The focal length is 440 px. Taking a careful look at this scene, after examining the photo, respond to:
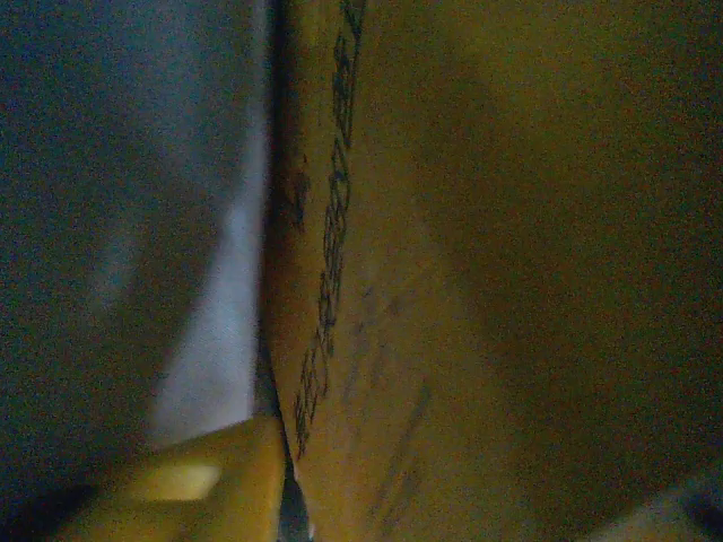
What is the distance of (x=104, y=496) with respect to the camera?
61mm

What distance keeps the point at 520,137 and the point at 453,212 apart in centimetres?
1.3

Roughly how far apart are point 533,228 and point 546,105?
13 mm

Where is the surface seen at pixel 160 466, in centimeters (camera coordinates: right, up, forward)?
(-3.2, -3.1, 7.0)

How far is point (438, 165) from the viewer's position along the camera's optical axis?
5.8 centimetres

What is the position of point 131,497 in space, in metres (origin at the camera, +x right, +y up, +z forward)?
(-0.032, -0.031, 0.061)

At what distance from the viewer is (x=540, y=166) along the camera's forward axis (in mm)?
46

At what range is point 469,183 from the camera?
54 millimetres

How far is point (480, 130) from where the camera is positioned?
0.052 metres

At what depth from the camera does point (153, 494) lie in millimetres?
67

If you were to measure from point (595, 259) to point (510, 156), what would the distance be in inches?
0.57

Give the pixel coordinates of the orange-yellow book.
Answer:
(508,282)

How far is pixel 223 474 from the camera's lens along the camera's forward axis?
68 millimetres

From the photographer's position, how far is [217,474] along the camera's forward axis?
69 millimetres
